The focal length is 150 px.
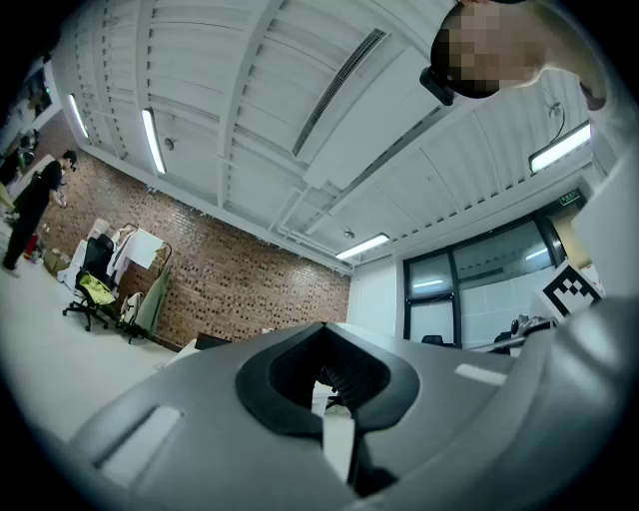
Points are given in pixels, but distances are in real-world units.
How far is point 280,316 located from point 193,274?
1717 millimetres

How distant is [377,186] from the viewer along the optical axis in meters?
1.897

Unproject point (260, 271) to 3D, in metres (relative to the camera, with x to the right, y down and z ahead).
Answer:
(-1.170, 0.374, 2.721)

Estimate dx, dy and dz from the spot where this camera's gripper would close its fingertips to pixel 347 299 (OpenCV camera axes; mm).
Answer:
(639, 1130, 3496)

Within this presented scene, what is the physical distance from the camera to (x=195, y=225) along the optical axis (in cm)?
228.8

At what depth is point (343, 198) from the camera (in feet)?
6.606

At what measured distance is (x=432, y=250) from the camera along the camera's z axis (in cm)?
247.0

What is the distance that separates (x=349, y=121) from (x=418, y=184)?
1.255 meters

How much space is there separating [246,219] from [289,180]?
142.5 centimetres

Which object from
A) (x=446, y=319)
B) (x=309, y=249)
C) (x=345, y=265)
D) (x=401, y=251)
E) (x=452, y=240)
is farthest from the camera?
(x=345, y=265)

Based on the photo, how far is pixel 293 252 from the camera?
10.567 feet

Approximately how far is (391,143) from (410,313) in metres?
2.758

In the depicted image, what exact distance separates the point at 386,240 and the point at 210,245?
302.0cm

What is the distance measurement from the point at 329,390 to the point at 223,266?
2563mm

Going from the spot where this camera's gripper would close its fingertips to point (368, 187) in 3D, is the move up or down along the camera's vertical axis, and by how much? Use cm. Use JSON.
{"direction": "up", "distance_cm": 96.2}

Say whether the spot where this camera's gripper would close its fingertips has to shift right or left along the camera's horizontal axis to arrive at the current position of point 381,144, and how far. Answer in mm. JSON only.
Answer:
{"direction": "right", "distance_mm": 544}

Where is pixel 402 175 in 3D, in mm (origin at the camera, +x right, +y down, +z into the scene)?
(1027, -982, 1654)

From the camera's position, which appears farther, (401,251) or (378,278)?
(378,278)

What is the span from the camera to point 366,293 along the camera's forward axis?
317.4 centimetres

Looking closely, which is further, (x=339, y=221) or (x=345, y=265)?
(x=345, y=265)

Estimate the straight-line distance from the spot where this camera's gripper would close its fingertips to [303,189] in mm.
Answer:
2311

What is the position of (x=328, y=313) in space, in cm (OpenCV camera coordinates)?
(16.0, 138.2, 322.3)

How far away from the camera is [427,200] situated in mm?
1864

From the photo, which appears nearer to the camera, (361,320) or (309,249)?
(361,320)

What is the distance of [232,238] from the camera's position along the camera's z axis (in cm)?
261.9

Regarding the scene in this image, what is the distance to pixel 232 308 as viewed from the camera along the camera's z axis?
2261mm

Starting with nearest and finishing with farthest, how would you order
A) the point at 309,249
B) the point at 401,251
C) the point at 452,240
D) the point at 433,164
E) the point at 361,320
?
the point at 433,164 → the point at 452,240 → the point at 401,251 → the point at 361,320 → the point at 309,249
